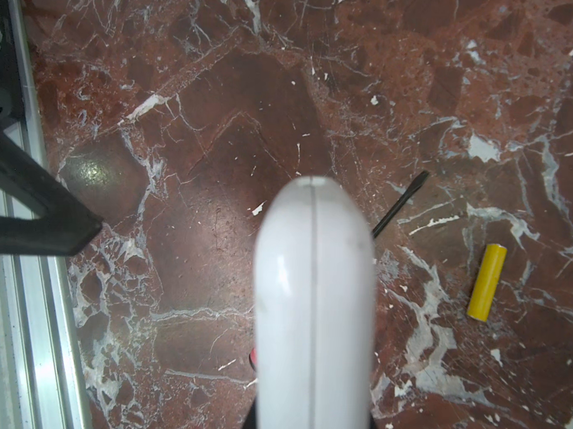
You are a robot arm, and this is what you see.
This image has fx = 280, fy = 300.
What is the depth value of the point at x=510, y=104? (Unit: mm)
About 175 millimetres.
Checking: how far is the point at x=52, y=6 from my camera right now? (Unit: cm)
Roughly 31.7 centimetres.
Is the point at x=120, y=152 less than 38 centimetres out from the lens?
Yes.
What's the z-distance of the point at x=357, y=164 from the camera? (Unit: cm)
Around 19.8 centimetres.
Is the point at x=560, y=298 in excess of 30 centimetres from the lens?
No.
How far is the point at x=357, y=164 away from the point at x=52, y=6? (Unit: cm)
That's roughly 36.3 centimetres.
